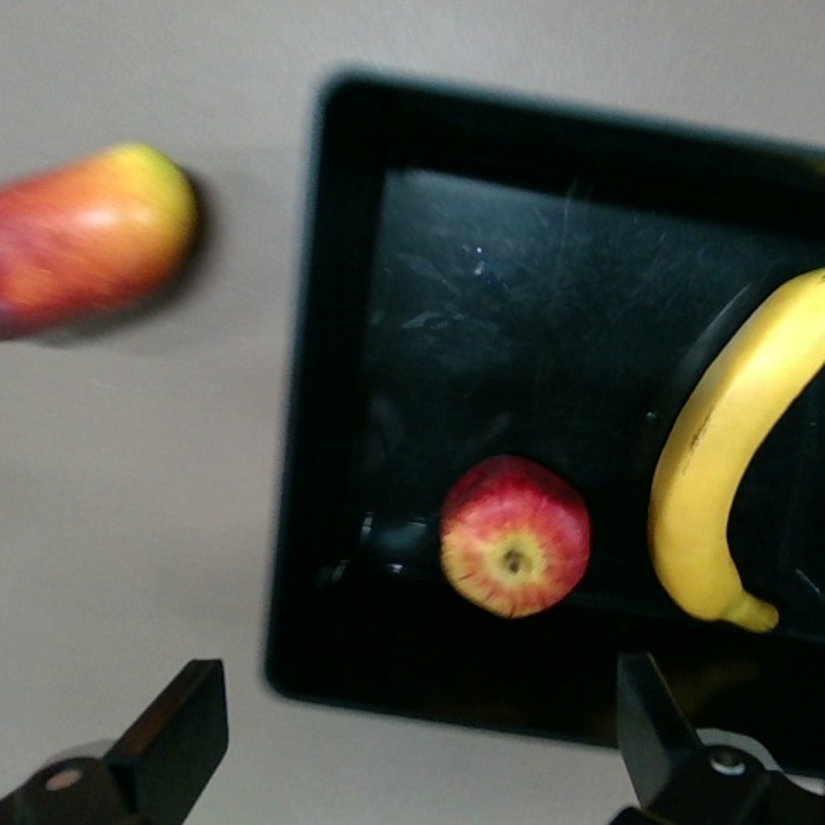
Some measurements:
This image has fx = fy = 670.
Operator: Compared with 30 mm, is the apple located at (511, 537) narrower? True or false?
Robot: false
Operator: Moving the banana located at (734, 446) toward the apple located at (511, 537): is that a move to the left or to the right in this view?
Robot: left
